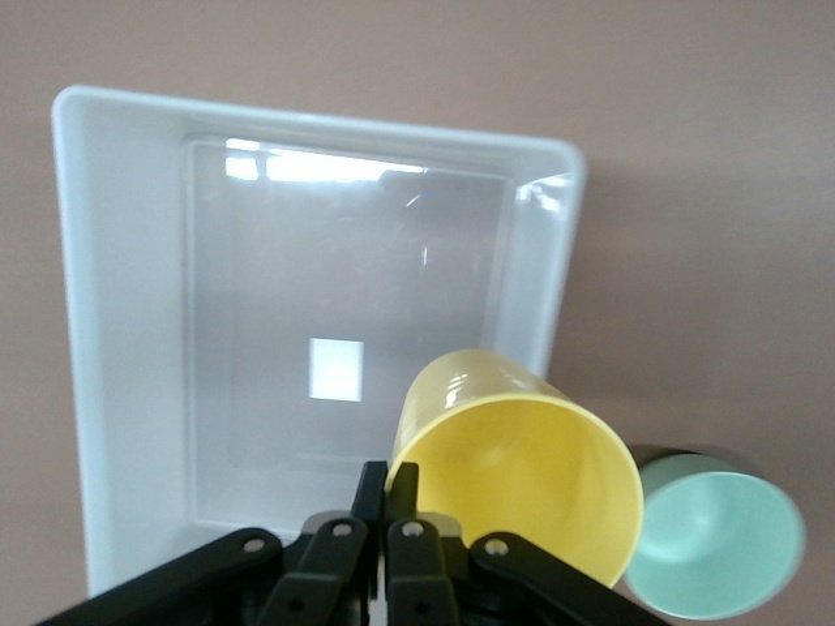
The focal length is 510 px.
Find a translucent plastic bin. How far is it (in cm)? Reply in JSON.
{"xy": [270, 266], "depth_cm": 34.9}
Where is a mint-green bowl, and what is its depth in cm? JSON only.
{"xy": [723, 535], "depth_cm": 39.4}
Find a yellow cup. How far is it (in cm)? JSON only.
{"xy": [514, 459], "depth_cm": 22.8}
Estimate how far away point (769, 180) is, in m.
0.325
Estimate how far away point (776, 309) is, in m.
0.347
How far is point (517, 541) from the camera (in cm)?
11.2
